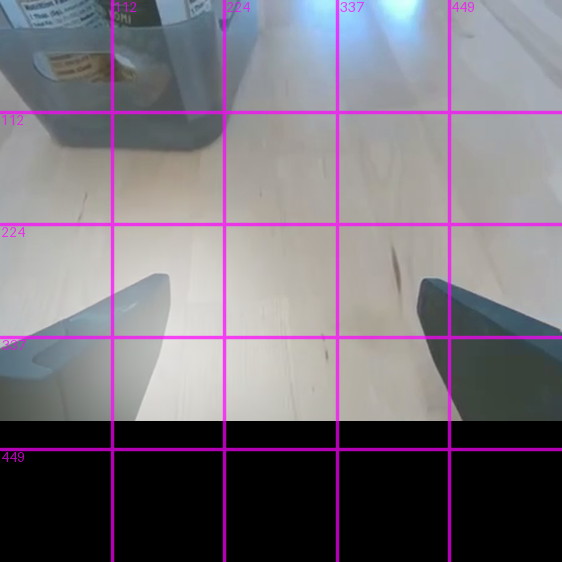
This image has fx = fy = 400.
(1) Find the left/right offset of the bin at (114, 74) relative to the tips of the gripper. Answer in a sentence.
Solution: The sideways correction needed to align the end effector with the bin at (114, 74) is 8.6 centimetres left.
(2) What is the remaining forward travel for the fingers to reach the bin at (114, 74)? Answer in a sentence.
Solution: Along the gripper's pointing direction, the bin at (114, 74) lies ahead of the fingertips by 13.6 centimetres.
